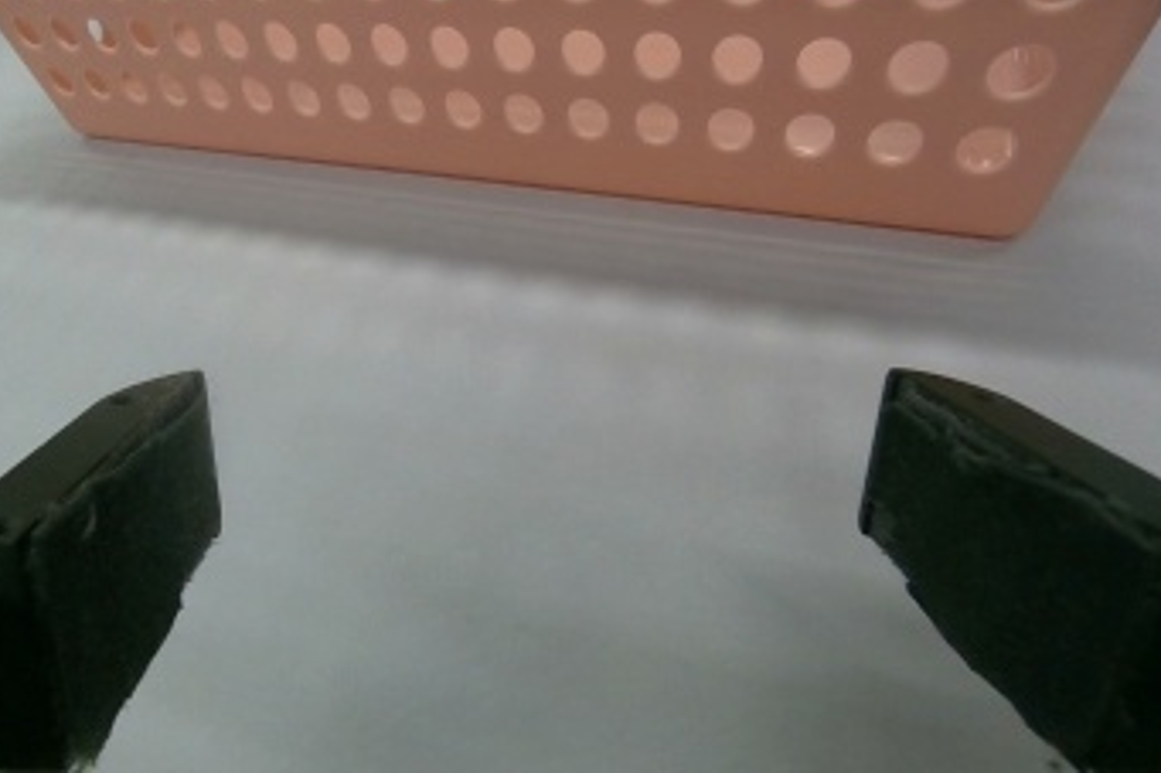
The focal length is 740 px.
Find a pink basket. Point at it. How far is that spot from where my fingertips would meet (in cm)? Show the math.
Where the fingertips would meet: pixel (536, 407), depth: about 11.2 cm
Pink basket: pixel (842, 86), depth: about 13.4 cm
Ahead = object depth - fingertip depth = 13.4 - 11.2 = 2.2 cm
Right of the fingertips: about 5.7 cm
Down from the fingertips: about -5.7 cm
Distance = sqrt(ahead^2 + right^2 + down^2) = sqrt(2.2^2 + 5.7^2 + (-5.7)^2) = 8.4 cm
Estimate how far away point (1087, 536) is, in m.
0.061
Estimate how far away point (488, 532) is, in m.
0.127
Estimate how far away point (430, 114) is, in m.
0.176
